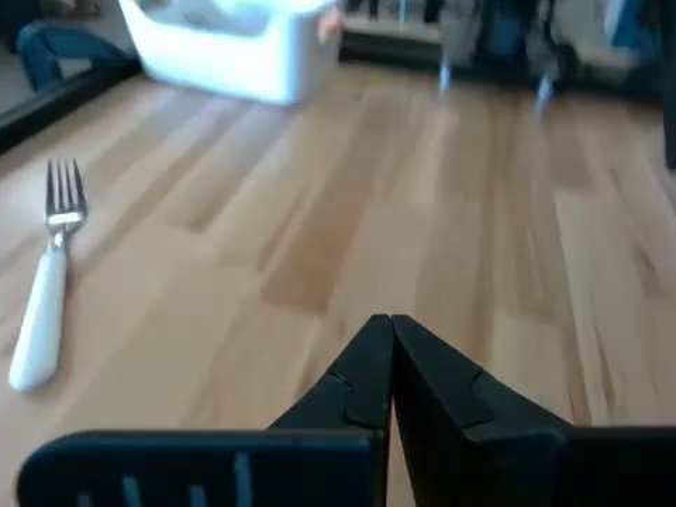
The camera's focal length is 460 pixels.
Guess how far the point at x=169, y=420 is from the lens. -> Approximately 7.8 inches.
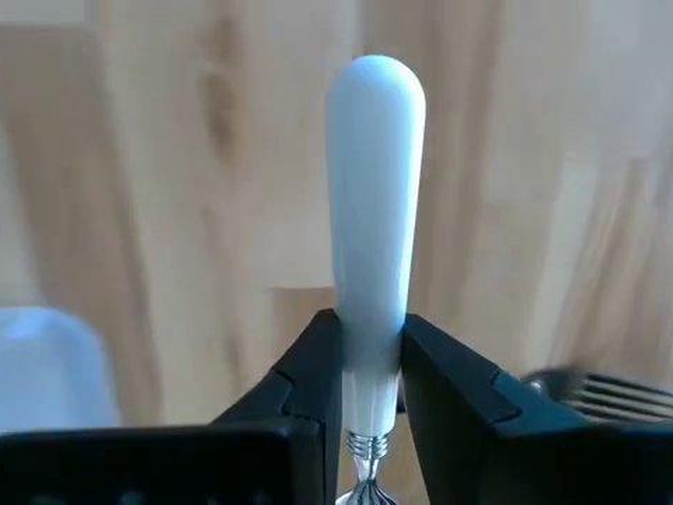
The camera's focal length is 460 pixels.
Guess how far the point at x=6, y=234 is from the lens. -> Approximately 7.0 inches.
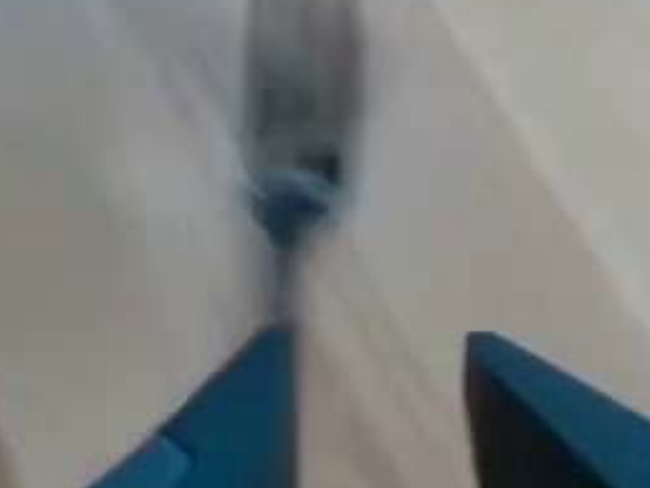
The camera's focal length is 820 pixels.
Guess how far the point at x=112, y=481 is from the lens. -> Approximately 2.6 inches.
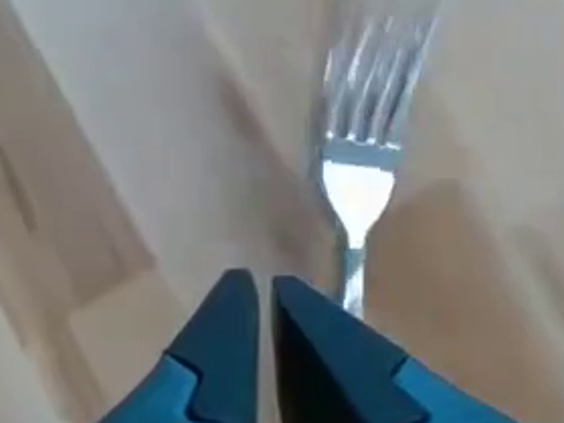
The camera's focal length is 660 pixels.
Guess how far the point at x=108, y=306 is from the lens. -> Approximately 6.8 inches.
